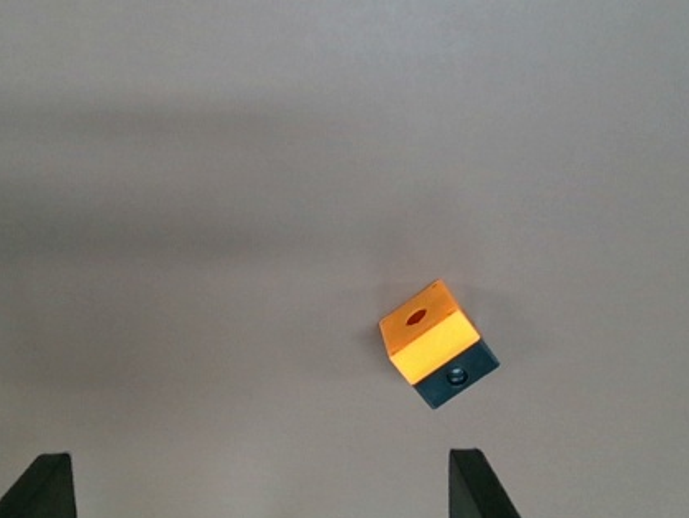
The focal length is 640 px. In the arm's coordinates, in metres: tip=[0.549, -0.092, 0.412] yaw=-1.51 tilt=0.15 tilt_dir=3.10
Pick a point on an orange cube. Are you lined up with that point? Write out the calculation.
Orange cube: at (435, 342)
Spot straight below the gripper: (293, 171)
Offset right in the picture ≈ 0.118 m
Offset up in the picture ≈ -0.133 m
Picture right, in the arm's axes = (cos(yaw), sin(yaw)) = (cos(-1.51), sin(-1.51)) = (0.061, -0.998)
Picture up, in the arm's axes = (-sin(yaw), cos(yaw)) = (0.998, 0.061)
Move = offset right × picture right + offset up × picture up = 0.118 × (0.061, -0.998) + (-0.133) × (0.998, 0.061) = (-0.126, -0.126) m
Target = tip + move = (0.549, -0.092) + (-0.126, -0.126) = (0.423, -0.218) m
Distance to move = √((-0.126)² + (-0.126)²) = 0.178 m
Lined up (within 0.02 m)? 0.178 ≥ 0.02, so no
